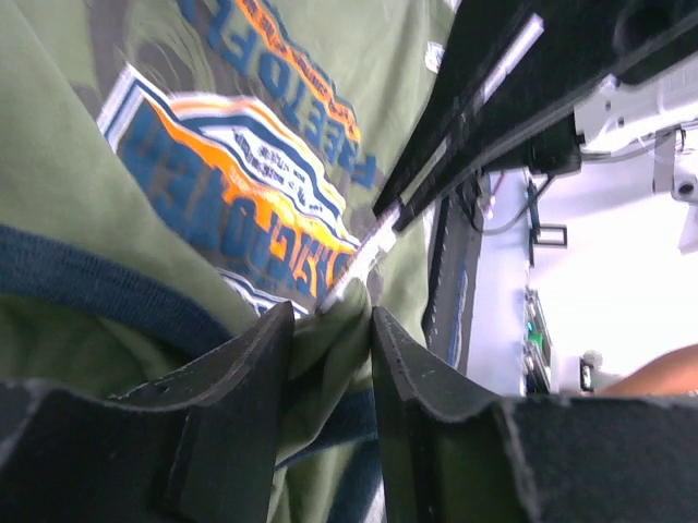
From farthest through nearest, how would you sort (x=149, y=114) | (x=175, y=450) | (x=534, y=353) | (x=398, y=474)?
(x=534, y=353)
(x=149, y=114)
(x=398, y=474)
(x=175, y=450)

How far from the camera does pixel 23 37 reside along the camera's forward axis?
106 mm

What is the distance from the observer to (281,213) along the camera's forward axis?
22.1 centimetres

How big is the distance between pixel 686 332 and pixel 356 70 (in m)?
1.027

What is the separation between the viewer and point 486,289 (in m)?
0.605

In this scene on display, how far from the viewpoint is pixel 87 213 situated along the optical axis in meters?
0.124

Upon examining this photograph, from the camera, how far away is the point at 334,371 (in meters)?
0.135

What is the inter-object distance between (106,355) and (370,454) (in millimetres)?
146

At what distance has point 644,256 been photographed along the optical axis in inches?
37.61

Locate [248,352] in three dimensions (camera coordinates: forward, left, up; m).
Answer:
(0.099, 0.023, -0.020)

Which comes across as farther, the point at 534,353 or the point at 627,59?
the point at 534,353

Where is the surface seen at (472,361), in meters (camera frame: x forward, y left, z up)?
(0.523, -0.154, -0.119)

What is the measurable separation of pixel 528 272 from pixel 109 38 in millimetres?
939

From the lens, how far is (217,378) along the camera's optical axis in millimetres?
83

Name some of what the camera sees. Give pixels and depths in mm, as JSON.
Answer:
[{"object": "brooch", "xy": [365, 253], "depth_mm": 133}]

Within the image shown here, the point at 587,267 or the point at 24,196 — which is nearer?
the point at 24,196

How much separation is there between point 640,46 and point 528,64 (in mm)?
19

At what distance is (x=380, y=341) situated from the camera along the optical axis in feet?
0.369
